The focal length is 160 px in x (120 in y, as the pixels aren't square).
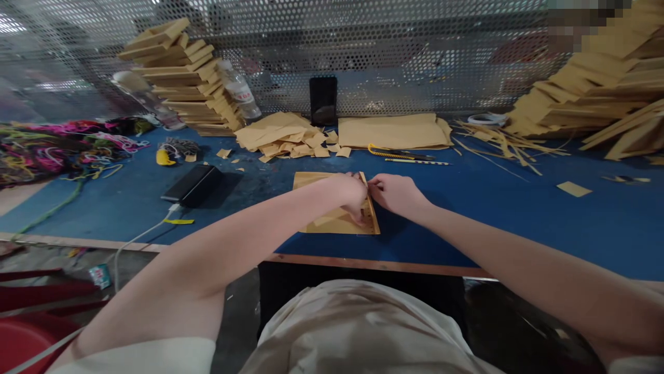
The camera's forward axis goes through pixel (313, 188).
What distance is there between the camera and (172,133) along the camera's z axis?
612mm

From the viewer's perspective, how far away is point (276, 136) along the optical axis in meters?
0.48

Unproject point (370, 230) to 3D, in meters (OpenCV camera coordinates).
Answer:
(0.106, 0.103, 0.308)

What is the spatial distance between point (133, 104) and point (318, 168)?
0.77 m

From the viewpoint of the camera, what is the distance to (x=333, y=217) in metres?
0.33

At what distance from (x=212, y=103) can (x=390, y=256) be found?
0.62m

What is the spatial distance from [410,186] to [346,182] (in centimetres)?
12.1

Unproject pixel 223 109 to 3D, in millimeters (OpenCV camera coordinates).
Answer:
(-257, -303, 474)

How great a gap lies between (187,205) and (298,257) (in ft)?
1.00

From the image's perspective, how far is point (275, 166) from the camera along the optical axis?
449 mm

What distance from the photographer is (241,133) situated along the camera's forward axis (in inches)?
19.93

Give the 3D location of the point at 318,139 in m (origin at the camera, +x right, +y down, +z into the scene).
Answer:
(0.015, -0.189, 0.480)

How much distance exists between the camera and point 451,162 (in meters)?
0.41

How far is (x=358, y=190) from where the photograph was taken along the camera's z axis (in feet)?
0.90

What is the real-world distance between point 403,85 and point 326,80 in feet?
1.56

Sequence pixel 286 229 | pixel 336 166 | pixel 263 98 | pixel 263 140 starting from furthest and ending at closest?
pixel 263 98 → pixel 263 140 → pixel 336 166 → pixel 286 229

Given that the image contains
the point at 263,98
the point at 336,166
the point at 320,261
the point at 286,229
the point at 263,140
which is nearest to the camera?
the point at 286,229

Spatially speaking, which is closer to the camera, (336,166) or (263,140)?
(336,166)

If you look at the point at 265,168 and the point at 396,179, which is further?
the point at 265,168

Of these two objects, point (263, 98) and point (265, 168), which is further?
point (263, 98)

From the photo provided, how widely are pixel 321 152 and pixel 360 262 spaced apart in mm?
354

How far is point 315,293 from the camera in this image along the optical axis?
1.263ft

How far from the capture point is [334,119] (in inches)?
23.09
